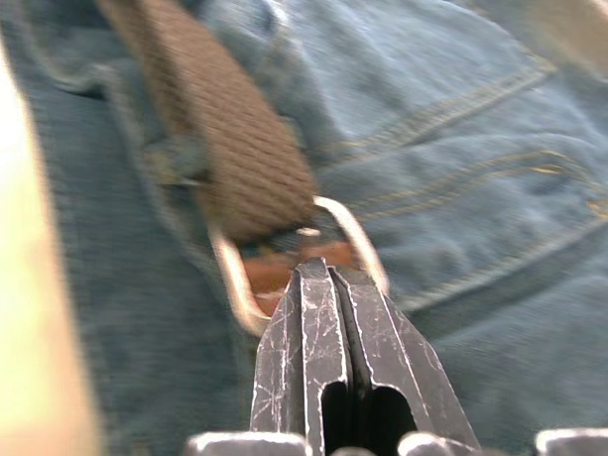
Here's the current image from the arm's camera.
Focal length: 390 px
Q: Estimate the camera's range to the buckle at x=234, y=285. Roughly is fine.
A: 104 mm
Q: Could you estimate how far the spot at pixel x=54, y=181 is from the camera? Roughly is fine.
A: 126 mm
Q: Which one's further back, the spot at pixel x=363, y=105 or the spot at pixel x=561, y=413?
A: the spot at pixel x=363, y=105
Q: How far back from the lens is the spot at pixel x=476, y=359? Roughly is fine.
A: 115 mm
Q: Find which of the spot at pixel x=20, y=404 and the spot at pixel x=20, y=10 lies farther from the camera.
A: the spot at pixel x=20, y=10
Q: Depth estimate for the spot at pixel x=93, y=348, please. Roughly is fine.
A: 104 mm
